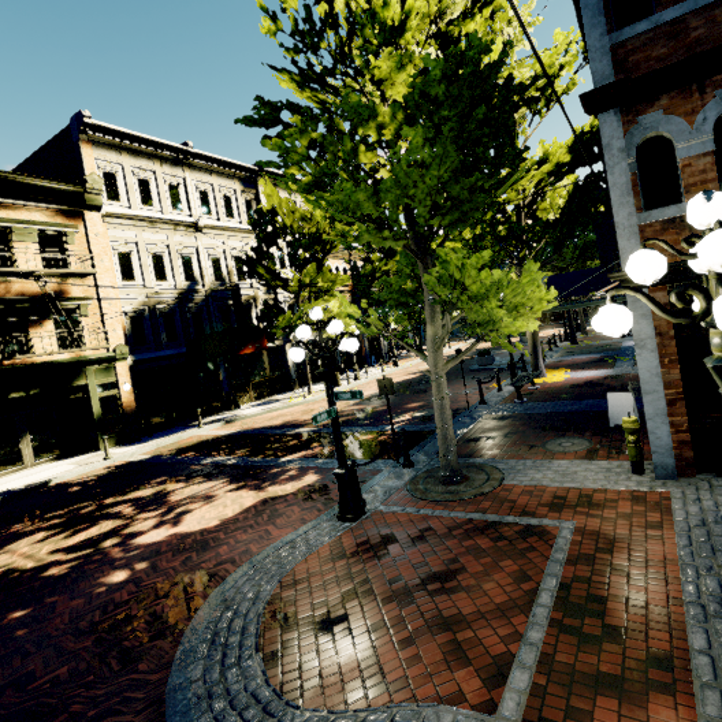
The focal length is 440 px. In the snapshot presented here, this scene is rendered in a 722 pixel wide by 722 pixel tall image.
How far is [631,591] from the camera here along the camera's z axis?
15.3 ft

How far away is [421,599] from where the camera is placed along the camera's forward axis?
5233 millimetres

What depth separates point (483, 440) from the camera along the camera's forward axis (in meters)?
10.7

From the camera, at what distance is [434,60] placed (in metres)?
6.14

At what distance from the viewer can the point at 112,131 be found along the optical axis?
20.0 meters

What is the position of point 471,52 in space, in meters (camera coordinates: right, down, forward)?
(1.60, -4.47, 5.97)

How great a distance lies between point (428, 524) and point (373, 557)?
1099 mm

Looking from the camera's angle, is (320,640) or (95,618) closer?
(320,640)

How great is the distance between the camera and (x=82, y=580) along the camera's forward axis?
7.84m

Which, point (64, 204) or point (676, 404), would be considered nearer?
point (676, 404)

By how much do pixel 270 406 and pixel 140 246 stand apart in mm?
9900

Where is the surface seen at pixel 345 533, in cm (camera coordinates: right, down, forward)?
(-23, 278, 732)

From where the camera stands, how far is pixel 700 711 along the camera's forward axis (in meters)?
3.27

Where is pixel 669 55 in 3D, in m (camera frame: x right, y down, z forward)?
(4.58, -4.54, 5.97)

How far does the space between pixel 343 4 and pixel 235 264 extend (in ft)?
67.9

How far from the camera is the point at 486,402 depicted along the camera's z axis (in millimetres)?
14463

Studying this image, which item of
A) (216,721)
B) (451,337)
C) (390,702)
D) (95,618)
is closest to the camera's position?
(390,702)

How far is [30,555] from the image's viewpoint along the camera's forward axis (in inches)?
369

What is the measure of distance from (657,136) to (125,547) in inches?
462

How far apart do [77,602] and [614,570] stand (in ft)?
24.9

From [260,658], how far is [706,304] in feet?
17.6

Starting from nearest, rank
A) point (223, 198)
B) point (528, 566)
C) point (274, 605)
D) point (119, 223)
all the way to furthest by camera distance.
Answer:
1. point (528, 566)
2. point (274, 605)
3. point (119, 223)
4. point (223, 198)
